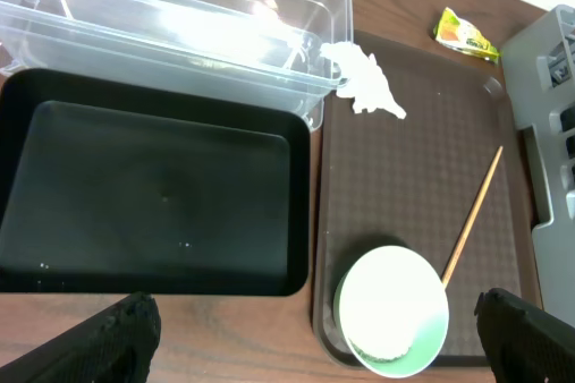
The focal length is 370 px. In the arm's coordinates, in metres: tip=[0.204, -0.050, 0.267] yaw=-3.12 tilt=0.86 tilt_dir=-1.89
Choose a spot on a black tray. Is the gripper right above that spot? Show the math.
Black tray: pixel (137, 195)
Spot straight below the gripper: (204, 309)
Offset right in the picture ≈ -0.073 m
Offset up in the picture ≈ 0.102 m
Picture right, in the arm's axes = (cos(yaw), sin(yaw)) = (cos(-3.12), sin(-3.12)) = (-1.000, -0.022)
Picture up, in the arm's axes = (-sin(yaw), cos(yaw)) = (0.022, -1.000)
Move = offset right * picture right + offset up * picture up = -0.073 * (-1.000, -0.022) + 0.102 * (0.022, -1.000) = (0.075, -0.100) m
Target = tip + move = (0.204, -0.050) + (0.075, -0.100) = (0.279, -0.150) m
Length of the move = sqrt(0.075^2 + (-0.100)^2) = 0.125 m
Lined up (within 0.02 m)? 0.125 >= 0.02, so no
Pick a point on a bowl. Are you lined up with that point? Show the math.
Bowl: pixel (389, 304)
Spot straight below the gripper: (204, 309)
Offset right in the picture ≈ 0.184 m
Offset up in the picture ≈ 0.007 m
Picture right, in the arm's axes = (cos(yaw), sin(yaw)) = (cos(-3.12), sin(-3.12)) = (-1.000, -0.022)
Picture up, in the arm's axes = (-sin(yaw), cos(yaw)) = (0.022, -1.000)
Move = offset right * picture right + offset up * picture up = 0.184 * (-1.000, -0.022) + 0.007 * (0.022, -1.000) = (-0.184, -0.011) m
Target = tip + move = (0.204, -0.050) + (-0.184, -0.011) = (0.020, -0.061) m
Length of the move = sqrt((-0.184)^2 + (-0.011)^2) = 0.184 m
Lined up (within 0.02 m)? 0.184 >= 0.02, so no
